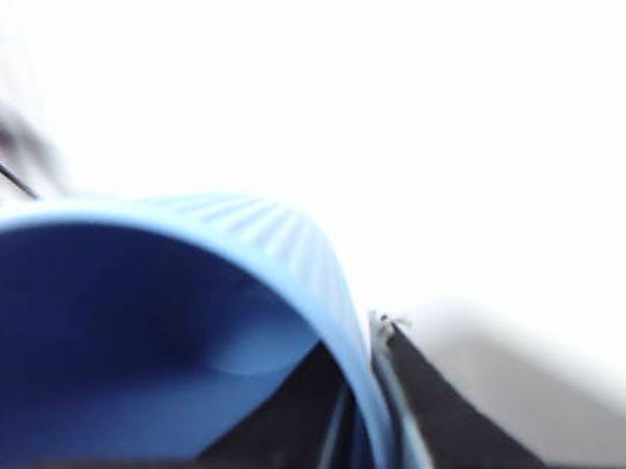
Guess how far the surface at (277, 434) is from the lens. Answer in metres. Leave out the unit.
0.088

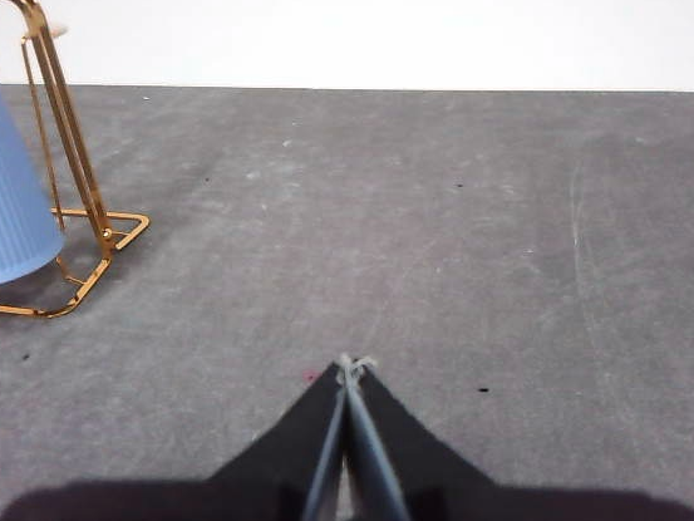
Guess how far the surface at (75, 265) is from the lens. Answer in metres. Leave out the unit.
0.391

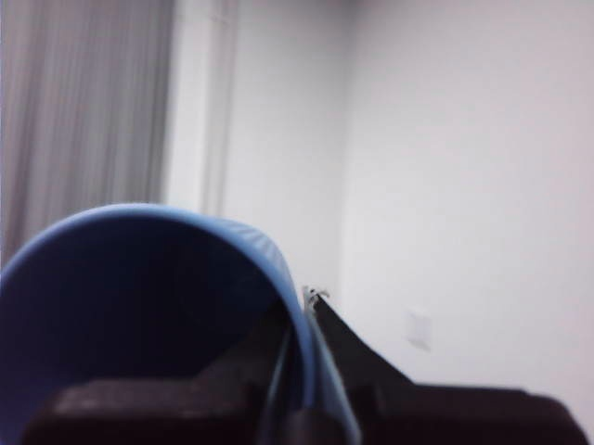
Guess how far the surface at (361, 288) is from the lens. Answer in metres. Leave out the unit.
1.592

